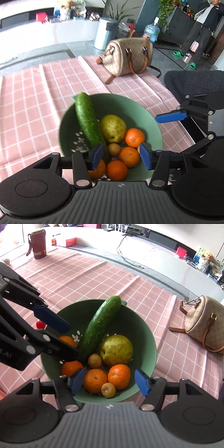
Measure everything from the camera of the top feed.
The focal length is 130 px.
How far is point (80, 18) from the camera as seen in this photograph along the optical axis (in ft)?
4.29

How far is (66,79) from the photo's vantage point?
0.40 m

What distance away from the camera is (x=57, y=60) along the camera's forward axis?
114.4 cm

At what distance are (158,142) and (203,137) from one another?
250 mm

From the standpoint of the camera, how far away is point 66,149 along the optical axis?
0.665ft

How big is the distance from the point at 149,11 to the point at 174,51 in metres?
1.06

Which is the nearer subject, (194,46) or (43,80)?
(43,80)

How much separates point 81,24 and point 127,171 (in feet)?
5.56

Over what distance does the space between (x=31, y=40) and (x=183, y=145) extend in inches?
65.51

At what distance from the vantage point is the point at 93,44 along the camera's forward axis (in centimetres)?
154.3

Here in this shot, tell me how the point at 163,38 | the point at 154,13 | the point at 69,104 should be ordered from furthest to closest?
the point at 163,38 > the point at 154,13 > the point at 69,104

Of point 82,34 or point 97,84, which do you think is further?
point 82,34

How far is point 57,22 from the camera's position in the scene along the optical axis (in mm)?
1137

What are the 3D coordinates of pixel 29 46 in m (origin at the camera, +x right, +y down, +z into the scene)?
(-0.978, -0.770, 1.135)

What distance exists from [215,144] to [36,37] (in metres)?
1.68

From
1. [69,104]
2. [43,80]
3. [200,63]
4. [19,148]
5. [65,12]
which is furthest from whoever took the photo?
[200,63]

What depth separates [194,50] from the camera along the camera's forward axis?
2.96 meters

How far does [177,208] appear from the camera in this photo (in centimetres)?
3.6

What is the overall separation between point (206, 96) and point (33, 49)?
1.68 meters

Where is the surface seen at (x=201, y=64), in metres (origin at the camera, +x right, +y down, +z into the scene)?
(2.355, -1.279, 2.624)

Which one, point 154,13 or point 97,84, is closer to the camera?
point 97,84

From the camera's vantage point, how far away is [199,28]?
151.3cm

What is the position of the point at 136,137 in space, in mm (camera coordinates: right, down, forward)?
(49, 53, 258)
